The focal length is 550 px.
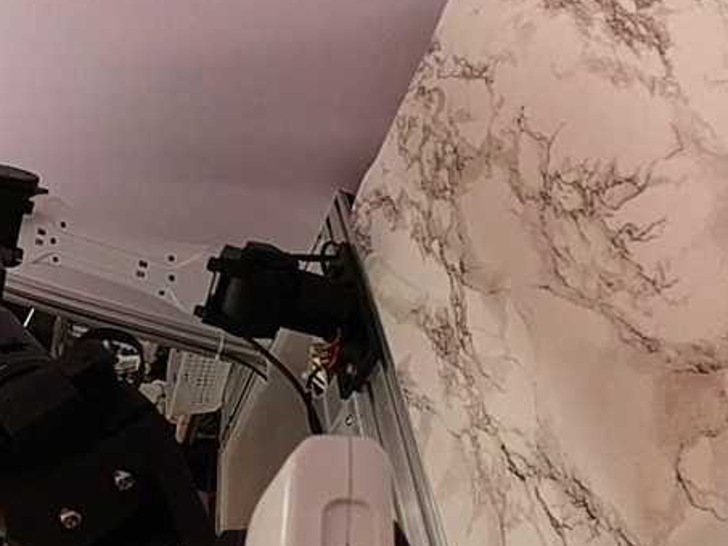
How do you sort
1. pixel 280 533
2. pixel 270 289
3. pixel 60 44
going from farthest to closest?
pixel 60 44 > pixel 270 289 > pixel 280 533

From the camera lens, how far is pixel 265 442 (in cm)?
72.4

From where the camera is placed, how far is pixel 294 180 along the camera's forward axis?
27.91 inches

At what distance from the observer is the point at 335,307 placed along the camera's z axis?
21.30 inches

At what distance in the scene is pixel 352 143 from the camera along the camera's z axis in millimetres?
692

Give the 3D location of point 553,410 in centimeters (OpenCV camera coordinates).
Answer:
(10.0, 7.0, 27.2)

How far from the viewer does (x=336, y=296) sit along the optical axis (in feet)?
1.78

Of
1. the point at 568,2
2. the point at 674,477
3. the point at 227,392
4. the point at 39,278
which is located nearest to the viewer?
the point at 674,477

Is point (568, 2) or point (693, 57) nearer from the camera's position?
point (693, 57)

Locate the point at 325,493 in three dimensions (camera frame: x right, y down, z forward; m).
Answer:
(-0.005, 0.030, 0.072)

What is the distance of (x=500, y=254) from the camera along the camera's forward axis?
0.36 m

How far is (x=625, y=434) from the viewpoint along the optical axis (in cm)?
22.4

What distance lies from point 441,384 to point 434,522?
0.314 feet

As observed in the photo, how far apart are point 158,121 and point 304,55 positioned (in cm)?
19.8

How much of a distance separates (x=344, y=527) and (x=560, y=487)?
0.715ft

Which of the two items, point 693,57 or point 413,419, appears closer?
point 693,57

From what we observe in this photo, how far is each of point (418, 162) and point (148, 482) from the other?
0.42 metres

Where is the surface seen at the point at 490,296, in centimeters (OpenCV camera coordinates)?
(8.3, 1.5, 35.6)

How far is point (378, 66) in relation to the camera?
0.64 m

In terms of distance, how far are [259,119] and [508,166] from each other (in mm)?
381

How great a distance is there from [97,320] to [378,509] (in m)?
0.80

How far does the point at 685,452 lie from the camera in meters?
0.19

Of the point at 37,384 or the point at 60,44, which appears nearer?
the point at 37,384
